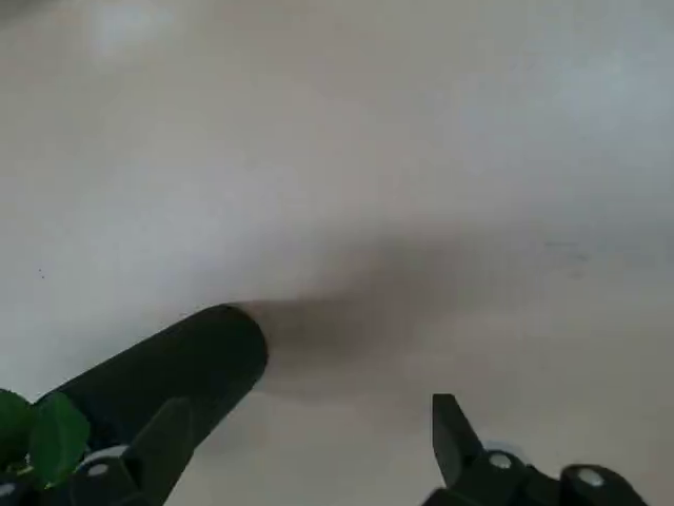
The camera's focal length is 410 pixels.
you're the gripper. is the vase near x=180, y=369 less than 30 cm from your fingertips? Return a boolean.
true
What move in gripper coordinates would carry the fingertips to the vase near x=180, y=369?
left: 11.1 cm, down: 4.9 cm, forward: 14.4 cm
